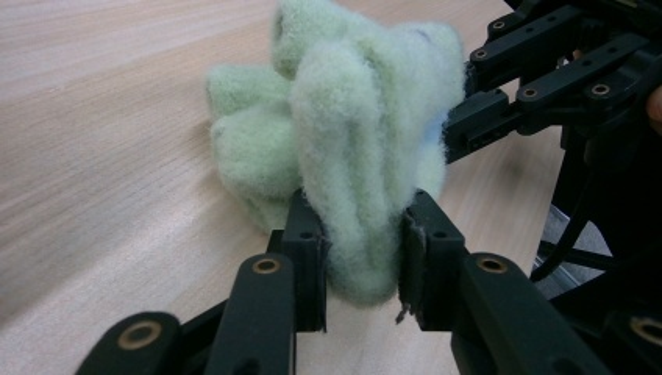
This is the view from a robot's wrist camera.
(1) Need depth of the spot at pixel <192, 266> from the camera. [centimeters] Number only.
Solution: 10.5
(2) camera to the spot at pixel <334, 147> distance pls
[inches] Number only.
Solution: 3.0
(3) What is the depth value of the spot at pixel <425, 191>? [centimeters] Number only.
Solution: 9.5
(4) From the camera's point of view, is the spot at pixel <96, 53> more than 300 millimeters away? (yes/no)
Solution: no
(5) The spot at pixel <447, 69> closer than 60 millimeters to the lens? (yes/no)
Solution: no
